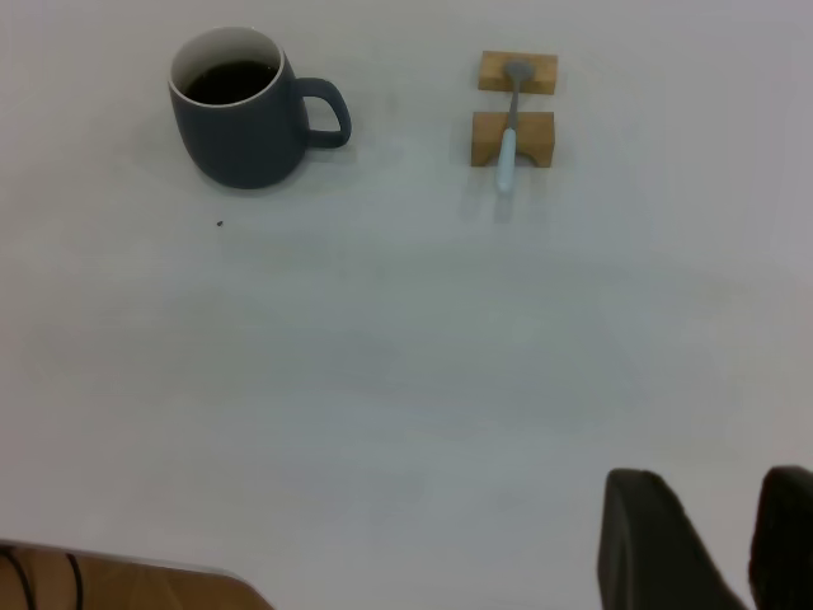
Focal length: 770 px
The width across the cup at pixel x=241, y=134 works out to 3.7 inches.
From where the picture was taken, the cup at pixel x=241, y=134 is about 20.9 inches away.
